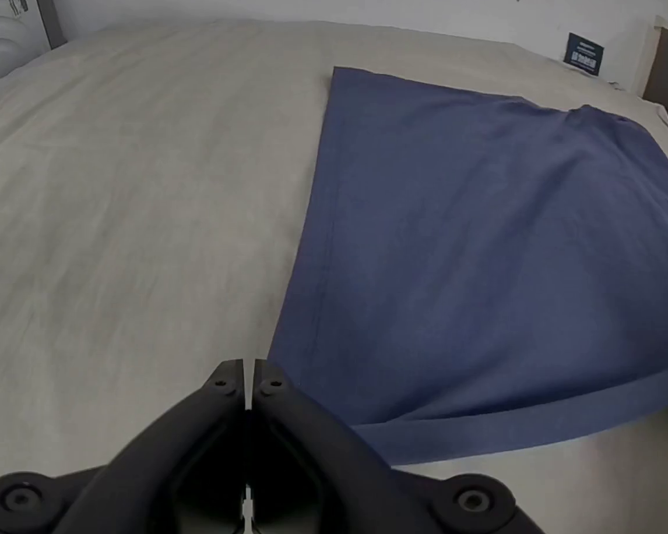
z offset point (274, 81) from point (38, 395) (millimeters)	259
z offset point (208, 74) from point (81, 208) (millimeters)	182
z offset point (143, 42) from point (533, 188) (millimeters)	238
depth of point (54, 23) (millimeters)	664
dist point (81, 208) to point (533, 188) (millimeters)	427
point (274, 81)–point (208, 74) distance (millimeters)	108
